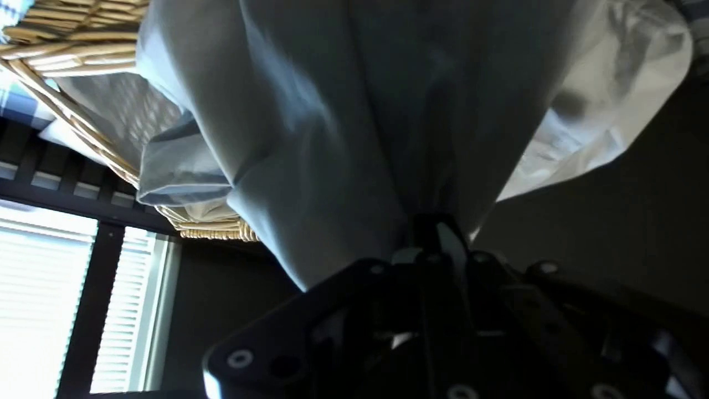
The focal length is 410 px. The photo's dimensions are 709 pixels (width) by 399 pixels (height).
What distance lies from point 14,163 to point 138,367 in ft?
2.334

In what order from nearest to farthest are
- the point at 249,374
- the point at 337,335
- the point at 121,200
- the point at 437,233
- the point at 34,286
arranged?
the point at 249,374 → the point at 337,335 → the point at 437,233 → the point at 34,286 → the point at 121,200

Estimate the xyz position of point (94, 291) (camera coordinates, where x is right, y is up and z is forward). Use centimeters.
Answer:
(-79.8, -27.7, 124.1)

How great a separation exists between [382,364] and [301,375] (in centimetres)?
1.7

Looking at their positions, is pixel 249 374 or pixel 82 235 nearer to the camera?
pixel 249 374

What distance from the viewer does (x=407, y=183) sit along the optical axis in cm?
16.8

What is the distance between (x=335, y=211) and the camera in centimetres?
16.4

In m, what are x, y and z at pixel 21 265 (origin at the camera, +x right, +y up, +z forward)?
(-0.964, -0.185, 1.170)

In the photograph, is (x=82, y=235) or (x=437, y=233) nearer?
(x=437, y=233)

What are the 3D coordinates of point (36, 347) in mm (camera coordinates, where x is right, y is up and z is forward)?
(-902, -414, 1146)

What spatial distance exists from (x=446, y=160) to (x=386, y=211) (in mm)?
32

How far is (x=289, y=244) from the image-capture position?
0.559 ft

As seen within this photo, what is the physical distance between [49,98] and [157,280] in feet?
3.920

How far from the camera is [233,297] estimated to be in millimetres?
1508

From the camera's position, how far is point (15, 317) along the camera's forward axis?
113.4 cm

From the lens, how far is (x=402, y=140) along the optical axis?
0.550 ft

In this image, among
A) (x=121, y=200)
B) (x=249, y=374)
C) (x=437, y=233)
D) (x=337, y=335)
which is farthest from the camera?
(x=121, y=200)

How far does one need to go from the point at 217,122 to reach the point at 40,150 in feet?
4.587

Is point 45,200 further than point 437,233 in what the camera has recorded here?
Yes

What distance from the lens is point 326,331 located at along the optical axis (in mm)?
99

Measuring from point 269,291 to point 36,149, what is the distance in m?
0.890

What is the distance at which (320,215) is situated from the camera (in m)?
0.165

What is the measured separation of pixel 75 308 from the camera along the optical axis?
1212 millimetres
